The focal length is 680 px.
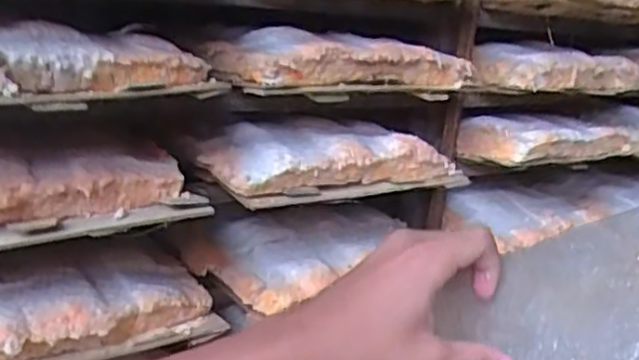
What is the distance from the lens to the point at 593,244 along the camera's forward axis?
0.998 ft

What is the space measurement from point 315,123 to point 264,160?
0.295ft

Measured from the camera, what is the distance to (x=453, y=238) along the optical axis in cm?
33.4

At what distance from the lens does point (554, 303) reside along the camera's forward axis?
1.071ft

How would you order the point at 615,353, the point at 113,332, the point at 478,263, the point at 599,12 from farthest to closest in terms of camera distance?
the point at 599,12 > the point at 113,332 > the point at 478,263 > the point at 615,353

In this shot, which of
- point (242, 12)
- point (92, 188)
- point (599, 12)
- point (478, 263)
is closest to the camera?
point (478, 263)

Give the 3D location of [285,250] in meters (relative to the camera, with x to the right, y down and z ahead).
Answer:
(-0.029, 0.061, 0.583)

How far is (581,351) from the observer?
31.3 centimetres

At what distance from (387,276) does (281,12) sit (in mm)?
272

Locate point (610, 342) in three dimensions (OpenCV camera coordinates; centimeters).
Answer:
(12.9, 7.2, 30.0)

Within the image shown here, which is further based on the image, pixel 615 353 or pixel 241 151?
pixel 241 151

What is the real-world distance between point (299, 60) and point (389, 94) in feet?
0.390

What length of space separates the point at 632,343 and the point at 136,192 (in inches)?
12.21

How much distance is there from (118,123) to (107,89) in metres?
0.130

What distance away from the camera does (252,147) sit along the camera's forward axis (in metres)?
0.521

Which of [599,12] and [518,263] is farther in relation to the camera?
[599,12]

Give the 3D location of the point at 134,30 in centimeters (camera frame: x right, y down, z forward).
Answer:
(-12.9, -10.5, 47.1)

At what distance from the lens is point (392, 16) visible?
599 millimetres

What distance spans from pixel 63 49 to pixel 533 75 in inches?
16.76

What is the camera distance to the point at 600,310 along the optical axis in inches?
12.02

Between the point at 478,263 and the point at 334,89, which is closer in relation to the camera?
the point at 478,263

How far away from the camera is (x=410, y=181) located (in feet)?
1.896

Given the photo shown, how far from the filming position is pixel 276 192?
0.502m
